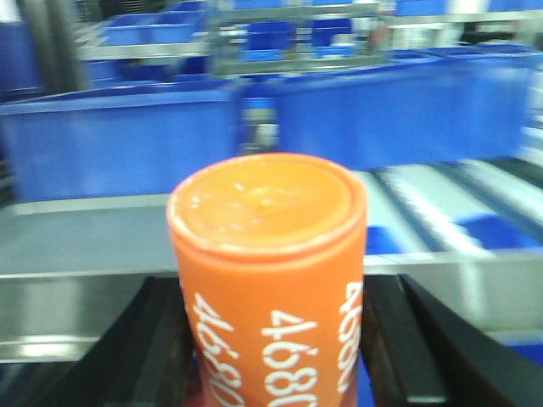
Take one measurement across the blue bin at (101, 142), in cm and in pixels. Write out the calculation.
Physical span ~ 33.2 cm
Opposite edges: (7, 149), (238, 133)
Apparent span = sqrt((238 - 7)**2 + (149 - 133)**2) = 232 px
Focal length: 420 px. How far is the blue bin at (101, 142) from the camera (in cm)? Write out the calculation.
Depth = focal length * physical span / apparent span = 420 * 33.2 / 232 = 60.1 cm
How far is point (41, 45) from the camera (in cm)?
75.8
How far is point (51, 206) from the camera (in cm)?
63.1
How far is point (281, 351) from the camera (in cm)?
8.6
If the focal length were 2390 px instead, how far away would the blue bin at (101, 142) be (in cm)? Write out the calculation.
Depth = focal length * physical span / apparent span = 2390 * 33.2 / 232 = 342.0 cm
